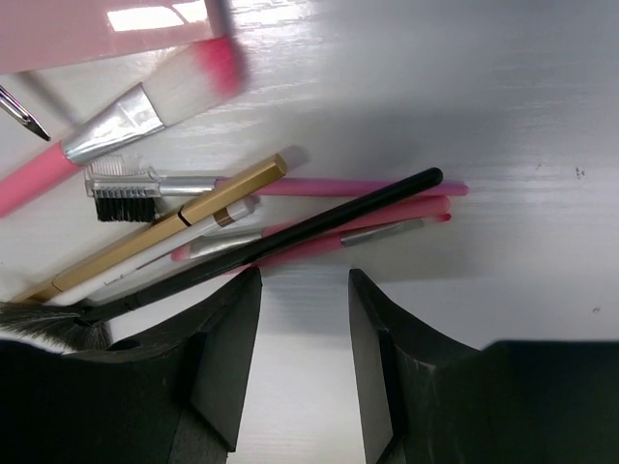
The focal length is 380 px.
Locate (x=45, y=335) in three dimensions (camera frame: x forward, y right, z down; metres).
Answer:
(0.167, -0.121, 0.048)

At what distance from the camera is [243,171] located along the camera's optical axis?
0.430 ft

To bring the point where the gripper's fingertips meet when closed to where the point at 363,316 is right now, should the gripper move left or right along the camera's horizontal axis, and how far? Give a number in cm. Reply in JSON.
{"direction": "right", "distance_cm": 1.8}

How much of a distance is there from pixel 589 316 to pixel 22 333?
0.789 ft

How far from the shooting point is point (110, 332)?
0.18 m

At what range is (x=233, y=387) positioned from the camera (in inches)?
4.20

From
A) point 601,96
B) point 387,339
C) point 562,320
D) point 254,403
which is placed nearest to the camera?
point 387,339

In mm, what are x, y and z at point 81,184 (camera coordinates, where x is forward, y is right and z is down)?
(140, -88, -17)

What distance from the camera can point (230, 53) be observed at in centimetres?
11.2

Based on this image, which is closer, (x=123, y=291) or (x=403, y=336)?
(x=403, y=336)

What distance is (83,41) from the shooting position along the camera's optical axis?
108 mm

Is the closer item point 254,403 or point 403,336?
point 403,336

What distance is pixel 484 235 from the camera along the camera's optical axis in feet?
0.45

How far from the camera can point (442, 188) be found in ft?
0.42

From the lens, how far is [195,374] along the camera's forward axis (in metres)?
0.07

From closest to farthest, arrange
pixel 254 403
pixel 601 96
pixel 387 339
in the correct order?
pixel 387 339, pixel 601 96, pixel 254 403

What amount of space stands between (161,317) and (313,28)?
13.5 centimetres

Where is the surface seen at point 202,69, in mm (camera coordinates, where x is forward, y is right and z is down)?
(114, -35, -49)

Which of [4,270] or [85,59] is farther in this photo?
[4,270]

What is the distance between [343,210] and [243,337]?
2.10 inches

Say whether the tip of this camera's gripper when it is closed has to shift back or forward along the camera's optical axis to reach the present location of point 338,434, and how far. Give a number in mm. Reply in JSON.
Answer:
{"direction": "forward", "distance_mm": 55}

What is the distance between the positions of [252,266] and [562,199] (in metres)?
0.11

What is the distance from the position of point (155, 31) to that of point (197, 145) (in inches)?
1.40

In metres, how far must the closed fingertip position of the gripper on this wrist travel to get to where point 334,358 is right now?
0.05

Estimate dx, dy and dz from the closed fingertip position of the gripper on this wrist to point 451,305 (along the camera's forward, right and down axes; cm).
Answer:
(0.4, 6.0, 1.2)

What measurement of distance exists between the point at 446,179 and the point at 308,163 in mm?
47

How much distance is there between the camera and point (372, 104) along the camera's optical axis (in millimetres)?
117
